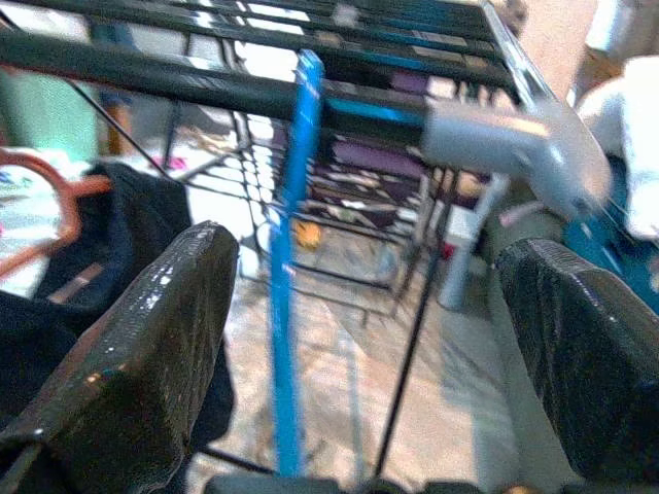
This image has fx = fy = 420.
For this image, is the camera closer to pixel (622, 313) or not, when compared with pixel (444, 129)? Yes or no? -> Yes
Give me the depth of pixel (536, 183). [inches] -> The depth is 6.5 inches.
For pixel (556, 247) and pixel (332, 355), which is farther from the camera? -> The farther one is pixel (332, 355).
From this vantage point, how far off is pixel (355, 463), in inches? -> It's roughly 33.8 inches from the lens.
